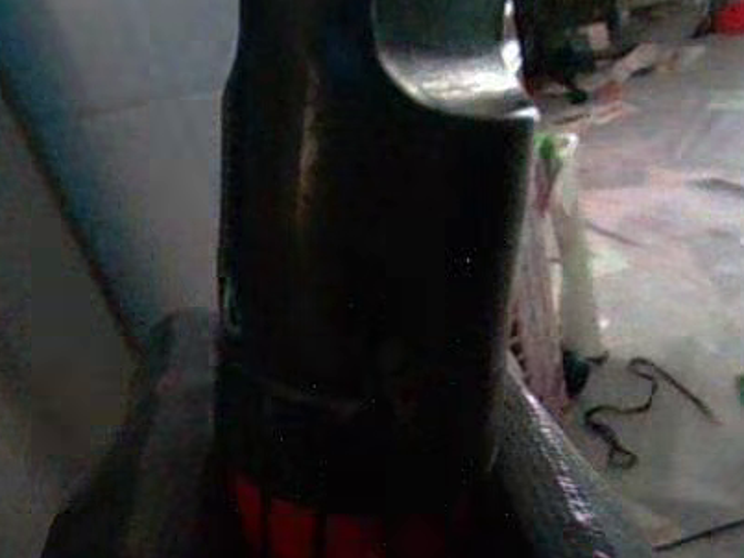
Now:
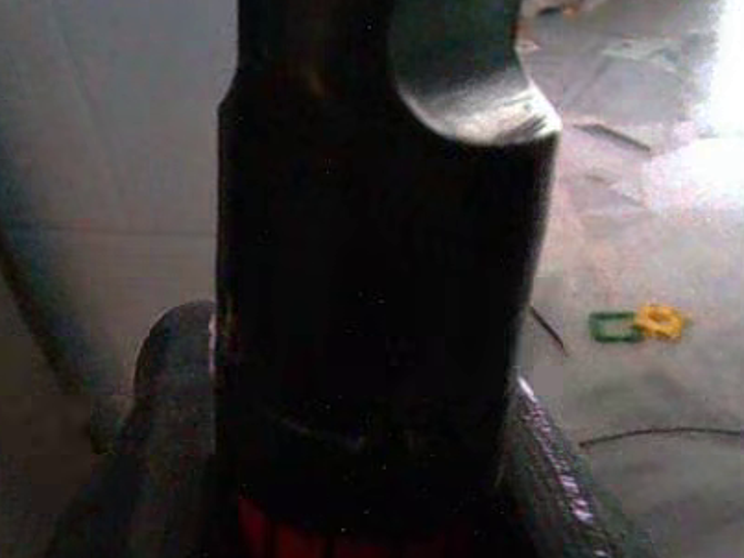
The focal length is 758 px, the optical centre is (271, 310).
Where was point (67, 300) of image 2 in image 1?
hidden
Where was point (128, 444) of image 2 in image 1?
on the gripper
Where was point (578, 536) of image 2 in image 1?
on the gripper
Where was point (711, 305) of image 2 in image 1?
out of view
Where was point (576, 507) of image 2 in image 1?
on the gripper
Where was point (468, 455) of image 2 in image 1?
on the gripper
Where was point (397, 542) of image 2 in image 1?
on the gripper
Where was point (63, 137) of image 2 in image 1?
[191, 237]
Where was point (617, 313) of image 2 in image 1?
out of view
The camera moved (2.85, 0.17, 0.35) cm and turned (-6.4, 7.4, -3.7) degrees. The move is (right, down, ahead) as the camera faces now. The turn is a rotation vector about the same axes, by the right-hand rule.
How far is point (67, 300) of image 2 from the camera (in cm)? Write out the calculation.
In image 1: hidden, so can't triangulate
Depth by eye ≈ 84.6 cm
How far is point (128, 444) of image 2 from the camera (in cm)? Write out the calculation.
In image 1: it moves with the camera, so can't triangulate
Depth by eye ≈ 6.9 cm
